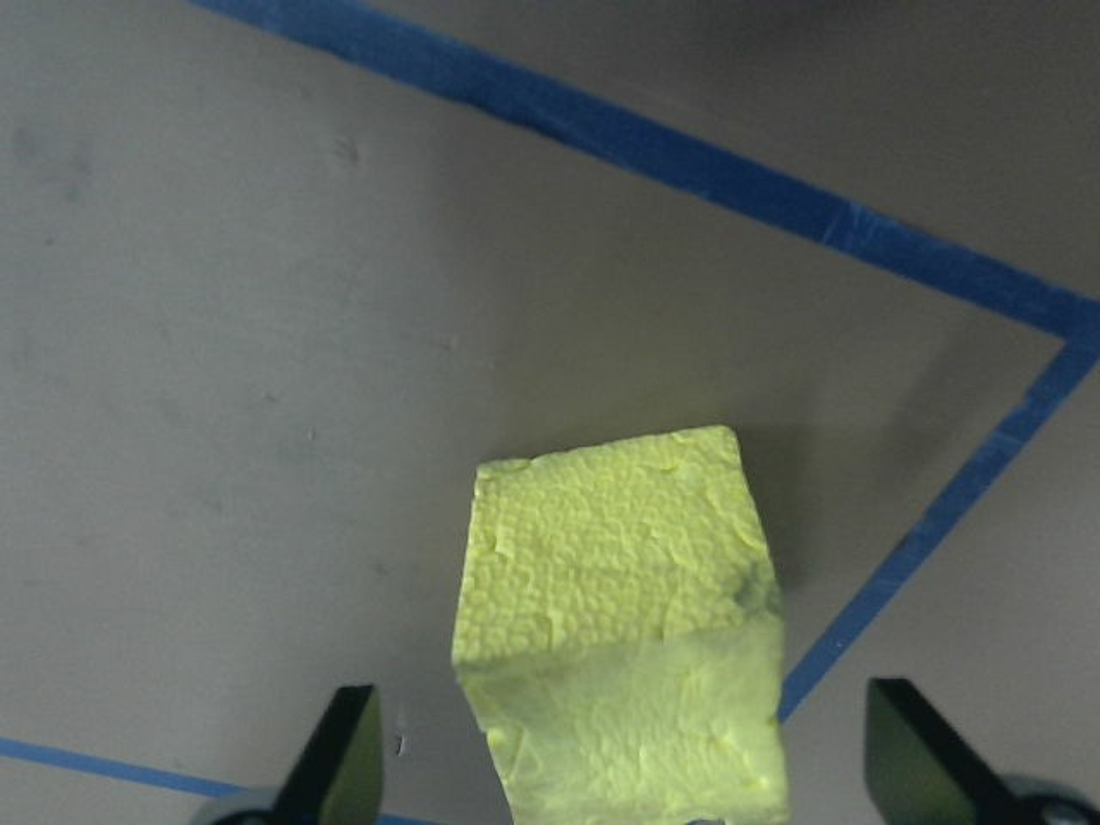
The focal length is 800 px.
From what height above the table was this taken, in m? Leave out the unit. 0.148
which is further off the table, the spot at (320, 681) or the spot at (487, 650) spot at (487, 650)
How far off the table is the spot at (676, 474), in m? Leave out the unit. 0.016
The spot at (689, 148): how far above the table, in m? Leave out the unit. 0.000
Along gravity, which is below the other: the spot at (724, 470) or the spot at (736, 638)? spot at (724, 470)
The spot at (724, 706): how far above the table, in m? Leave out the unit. 0.058
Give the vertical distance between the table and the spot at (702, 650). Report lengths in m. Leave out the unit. 0.058
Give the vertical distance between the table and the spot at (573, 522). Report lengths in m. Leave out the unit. 0.025
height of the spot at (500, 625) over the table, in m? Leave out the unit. 0.050
